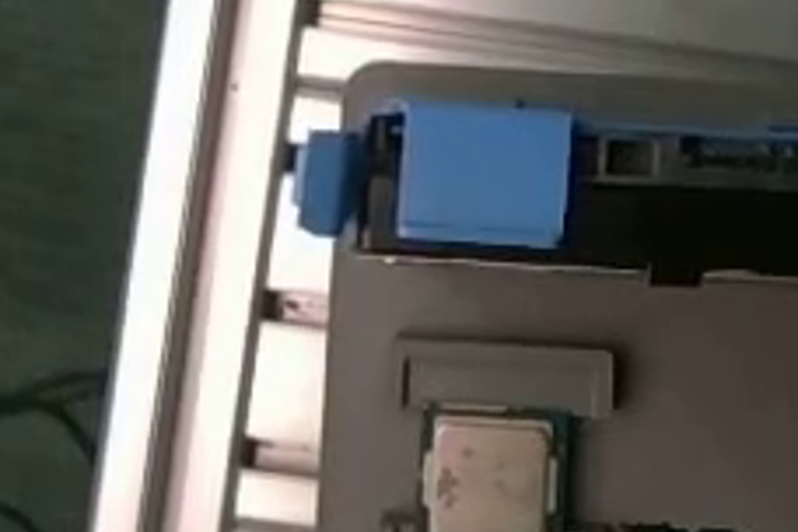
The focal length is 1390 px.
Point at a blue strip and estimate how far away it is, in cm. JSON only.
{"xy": [488, 166], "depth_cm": 21.5}
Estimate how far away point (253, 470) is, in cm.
37.2
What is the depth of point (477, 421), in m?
0.351
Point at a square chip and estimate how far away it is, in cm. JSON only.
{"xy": [488, 463], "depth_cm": 35.0}
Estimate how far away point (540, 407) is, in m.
0.355
